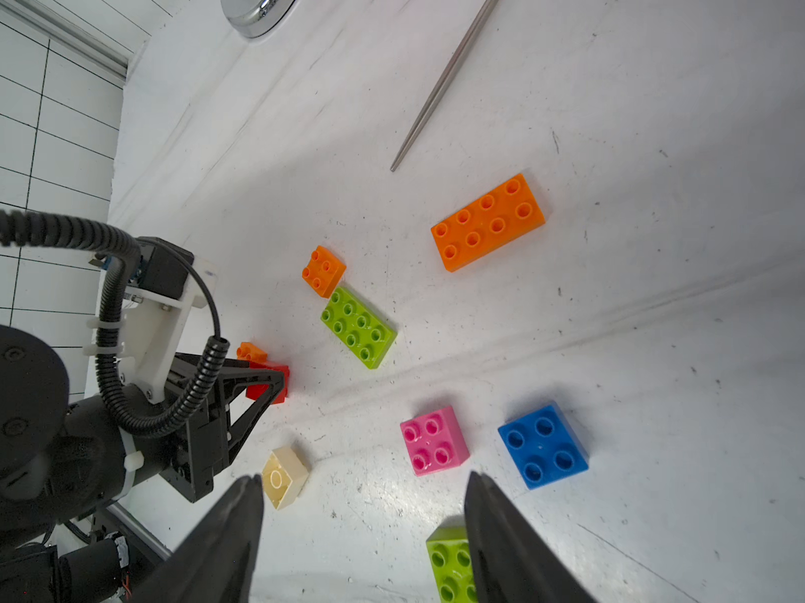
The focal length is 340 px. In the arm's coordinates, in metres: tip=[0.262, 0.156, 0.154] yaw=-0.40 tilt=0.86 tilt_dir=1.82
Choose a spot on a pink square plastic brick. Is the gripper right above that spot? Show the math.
Pink square plastic brick: at (432, 432)
Spot straight below the gripper: (496, 427)
Gap right in the image ≈ -0.032 m
Gap up in the image ≈ -0.003 m
Image right, in the arm's axes = (cos(yaw), sin(yaw)) = (cos(-0.40), sin(-0.40)) = (0.921, -0.389)
Image up, in the arm's axes = (-sin(yaw), cos(yaw)) = (0.389, 0.921)
Move = gap right * image right + gap up * image up = -0.032 * (0.921, -0.389) + (-0.003) * (0.389, 0.921) = (-0.031, 0.010) m
New position = tip + move = (0.262, 0.156) + (-0.031, 0.010) = (0.231, 0.166) m
Length of the move = sqrt((-0.031)^2 + 0.010^2) = 0.033 m
Lined up (within 0.02 m)? 0.033 >= 0.02, so no
